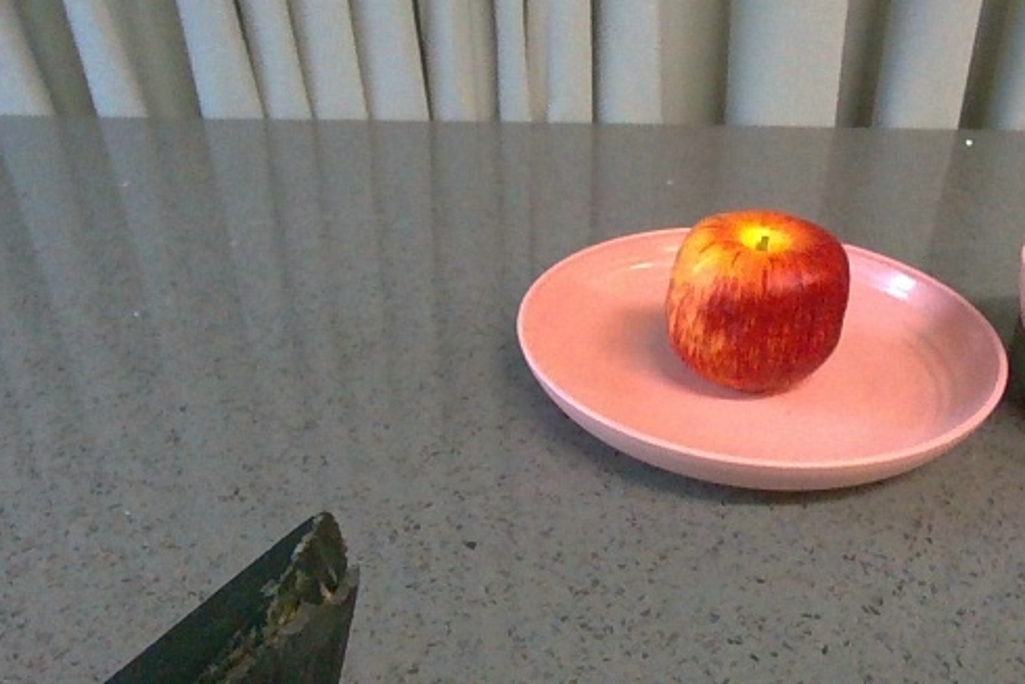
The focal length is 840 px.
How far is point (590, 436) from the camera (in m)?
0.318
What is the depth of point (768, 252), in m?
0.306
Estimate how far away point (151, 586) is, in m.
0.249
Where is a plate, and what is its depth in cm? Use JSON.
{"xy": [910, 390], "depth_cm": 33.7}
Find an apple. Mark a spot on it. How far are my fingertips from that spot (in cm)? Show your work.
Where the fingertips would meet: at (679, 524), depth ≈ 10.2 cm
Apple: at (758, 300), depth ≈ 29.9 cm
Forward = object depth - fingertip depth = 29.9 - 10.2 = 19.7 cm
Right of the fingertips ≈ 4.6 cm
Down from the fingertips ≈ -3.9 cm
Distance = √(forward² + right² + down²) = √(19.7² + 4.6² + (-3.9)²) = 20.6 cm
